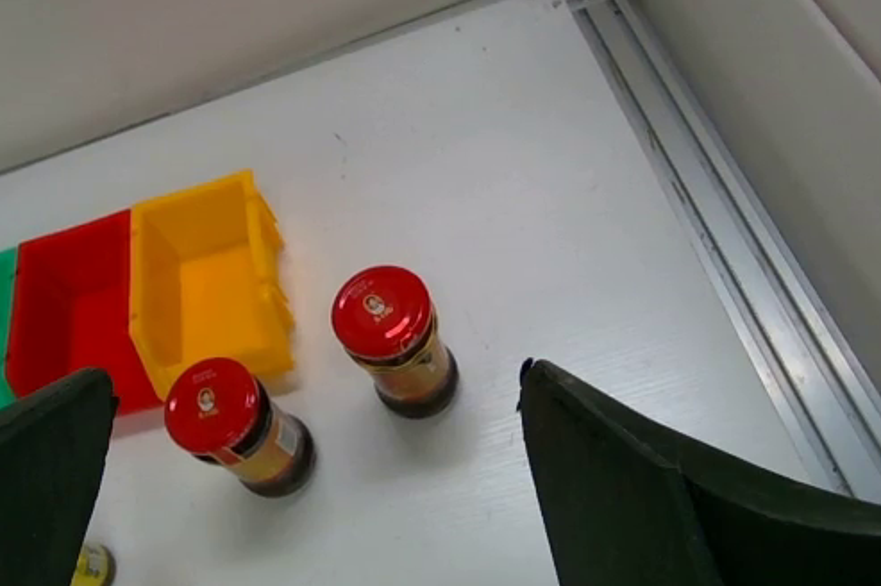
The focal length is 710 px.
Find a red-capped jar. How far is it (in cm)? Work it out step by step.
Position in the image: (385, 322)
Edges: (358, 362), (436, 323)
Span in pixels = √((436 − 358)² + (362 − 323)²) = 87 px
Actual span ≈ 5.5 cm
Distance from the camera = focal length × actual span ÷ span in pixels = 710 × 5.5 ÷ 87 = 44.9 cm
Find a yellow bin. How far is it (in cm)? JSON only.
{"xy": [206, 299], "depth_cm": 66.5}
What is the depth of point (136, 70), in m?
0.80
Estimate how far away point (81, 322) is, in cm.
69.5
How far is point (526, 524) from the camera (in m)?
0.49
